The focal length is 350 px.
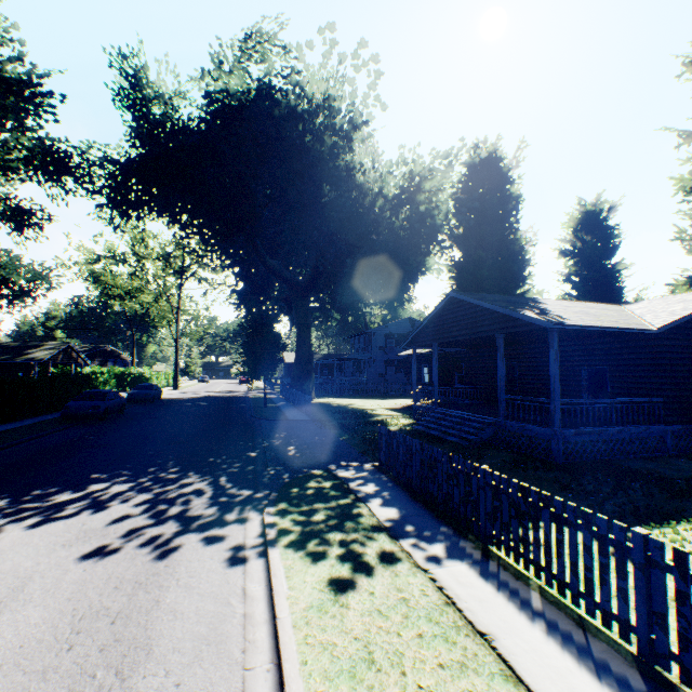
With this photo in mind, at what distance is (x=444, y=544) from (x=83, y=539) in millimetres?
6171

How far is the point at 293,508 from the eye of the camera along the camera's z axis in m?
7.12

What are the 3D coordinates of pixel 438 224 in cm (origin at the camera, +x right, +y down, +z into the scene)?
(664, -874, 2486)

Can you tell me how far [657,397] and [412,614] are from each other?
45.8 ft

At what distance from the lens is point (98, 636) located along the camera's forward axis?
3816 millimetres

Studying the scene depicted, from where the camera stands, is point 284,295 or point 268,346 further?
point 284,295

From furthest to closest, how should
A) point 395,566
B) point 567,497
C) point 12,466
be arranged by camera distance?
point 12,466 > point 567,497 > point 395,566

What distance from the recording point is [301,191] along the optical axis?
23.3 metres

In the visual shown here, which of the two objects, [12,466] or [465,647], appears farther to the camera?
[12,466]

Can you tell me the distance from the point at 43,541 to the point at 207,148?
29.7 m

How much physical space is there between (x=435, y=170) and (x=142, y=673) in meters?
26.1

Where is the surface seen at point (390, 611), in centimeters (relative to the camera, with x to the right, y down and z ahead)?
(53, 315, 410)

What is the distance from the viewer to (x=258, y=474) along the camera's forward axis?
9.72 m

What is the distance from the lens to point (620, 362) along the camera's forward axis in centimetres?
1416

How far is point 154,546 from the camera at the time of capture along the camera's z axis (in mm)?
5762

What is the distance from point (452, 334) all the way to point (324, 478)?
1057 cm

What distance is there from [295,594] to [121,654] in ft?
6.14

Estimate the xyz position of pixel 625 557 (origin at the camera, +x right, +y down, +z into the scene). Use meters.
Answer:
(3.02, 2.28, 3.74)

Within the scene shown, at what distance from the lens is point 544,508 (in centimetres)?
475

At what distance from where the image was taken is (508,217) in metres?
26.6

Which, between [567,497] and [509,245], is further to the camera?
[509,245]

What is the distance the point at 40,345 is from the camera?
121 feet

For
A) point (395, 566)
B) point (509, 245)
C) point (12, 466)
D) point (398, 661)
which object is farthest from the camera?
point (509, 245)
